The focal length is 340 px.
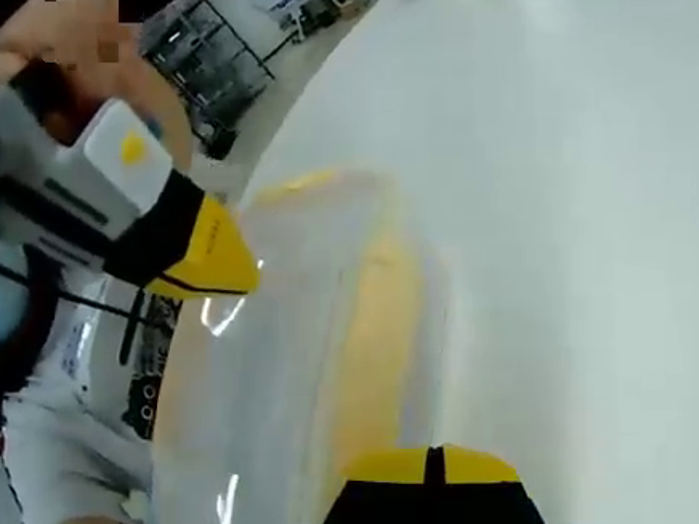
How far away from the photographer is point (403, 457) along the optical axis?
0.085 meters

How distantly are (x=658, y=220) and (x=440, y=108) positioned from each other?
21.7 centimetres

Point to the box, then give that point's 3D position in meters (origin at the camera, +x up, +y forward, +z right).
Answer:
[278,375], at (-0.080, 0.233, -0.054)

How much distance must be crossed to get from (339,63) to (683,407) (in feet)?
2.139

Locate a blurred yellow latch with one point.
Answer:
(382,327)

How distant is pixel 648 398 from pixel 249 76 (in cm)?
477.9

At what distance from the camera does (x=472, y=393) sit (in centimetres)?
14.9

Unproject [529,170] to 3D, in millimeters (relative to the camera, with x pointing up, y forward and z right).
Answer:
(64, 195, 115)

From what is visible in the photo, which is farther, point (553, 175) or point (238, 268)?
point (553, 175)

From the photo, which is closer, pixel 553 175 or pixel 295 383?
pixel 553 175

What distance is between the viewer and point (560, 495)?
3.89 inches

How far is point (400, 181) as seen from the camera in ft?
0.855

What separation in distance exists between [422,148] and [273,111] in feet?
10.535

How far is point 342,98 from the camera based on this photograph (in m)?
0.427

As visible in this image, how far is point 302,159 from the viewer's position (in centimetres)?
38.4

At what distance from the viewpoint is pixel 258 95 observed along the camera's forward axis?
384.9cm

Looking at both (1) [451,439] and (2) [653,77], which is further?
(2) [653,77]

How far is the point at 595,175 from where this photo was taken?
16.4cm

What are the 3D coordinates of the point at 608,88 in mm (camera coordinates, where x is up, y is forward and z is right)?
(153, 190, 196)
